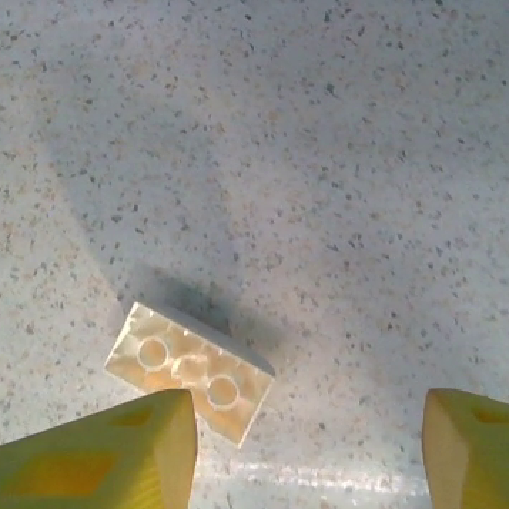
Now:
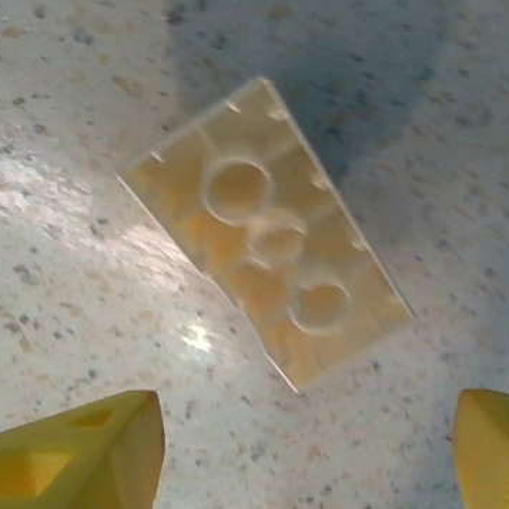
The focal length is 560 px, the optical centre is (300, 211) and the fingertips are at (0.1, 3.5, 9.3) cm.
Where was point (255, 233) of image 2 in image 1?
[172, 368]
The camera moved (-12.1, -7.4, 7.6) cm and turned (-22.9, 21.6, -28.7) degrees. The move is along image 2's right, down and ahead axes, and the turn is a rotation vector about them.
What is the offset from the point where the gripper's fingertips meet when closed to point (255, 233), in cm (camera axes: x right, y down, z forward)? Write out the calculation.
Same point in image 1: (172, 368)
Lens distortion: small
With the camera's turn undone = (172, 368) rotated by (22.9, -21.6, 28.7) degrees = (-91, -2)
Shift in x = -91 - 255 = -346 px
Pixels from centre = -91 - 300 = -391 px
Depth = (focal length × move right - pixels from centre × move ahead) / shift = (560 × (-12.1) - (-391) × 7.6) / (-346) = (-6776 - (-2971.6)) / (-346) = -3804.4 / (-346) = 11.0 cm
Right of the camera = (x - centre x) × depth / focal length = (255 - 300) × 11.0 / 560 = -0.9 cm
Down from the camera = (y - centre y) × depth / focal length = (233 - 211) × 11.0 / 560 = 0.4 cm
From the fingertips = (right, down, depth) - fingertips = (-0.9, 0.4, 11.0) - (0.1, 3.5, 9.3) = (-1.0, -3.1, 1.7) cm
If I closed now, would that point be between the fingertips? no
